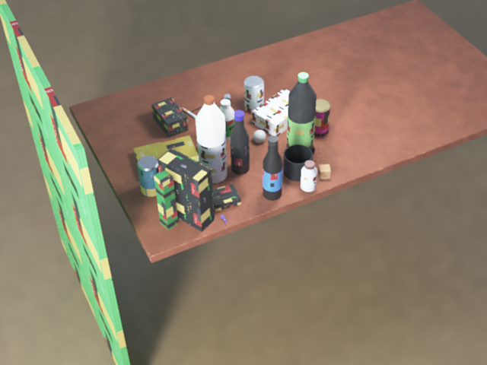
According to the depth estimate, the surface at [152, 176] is two hundred forty-two centimetres from the camera.
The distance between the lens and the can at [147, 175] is two hundred forty-two centimetres.
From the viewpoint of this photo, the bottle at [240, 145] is two hundred forty-six centimetres away.
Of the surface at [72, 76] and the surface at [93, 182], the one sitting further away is the surface at [72, 76].
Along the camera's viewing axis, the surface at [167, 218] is two hundred thirty-five centimetres out.
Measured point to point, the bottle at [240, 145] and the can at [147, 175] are thirty centimetres apart.
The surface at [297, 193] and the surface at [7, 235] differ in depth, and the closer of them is the surface at [297, 193].
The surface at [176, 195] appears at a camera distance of two hundred thirty-five centimetres.
